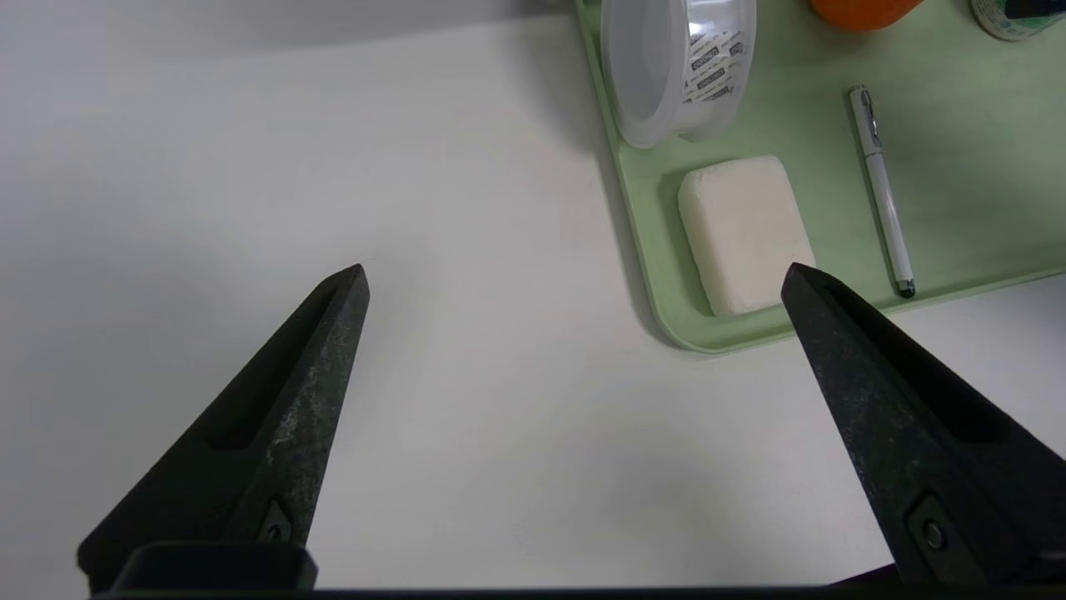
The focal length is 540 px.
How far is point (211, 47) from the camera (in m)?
0.305
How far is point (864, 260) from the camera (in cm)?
33.4
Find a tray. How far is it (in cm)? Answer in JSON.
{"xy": [968, 88], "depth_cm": 36.2}
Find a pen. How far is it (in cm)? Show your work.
Position in the image: (860, 94)
Endpoints: (857, 86), (907, 298)
Size in pixels = sqrt((907 - 857)^2 + (298 - 86)^2) = 218 px
Physical size: about 13.8 cm
Depth = focal length * physical size / size in pixels = 540 * 13.8 / 218 = 34.2 cm
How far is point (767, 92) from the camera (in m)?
0.343
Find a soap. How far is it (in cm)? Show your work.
Position in the image: (738, 207)
Endpoints: (723, 163), (769, 305)
Size in pixels = sqrt((769 - 723)^2 + (305 - 163)^2) = 149 px
Physical size: about 8.3 cm
Depth = focal length * physical size / size in pixels = 540 * 8.3 / 149 = 30.1 cm
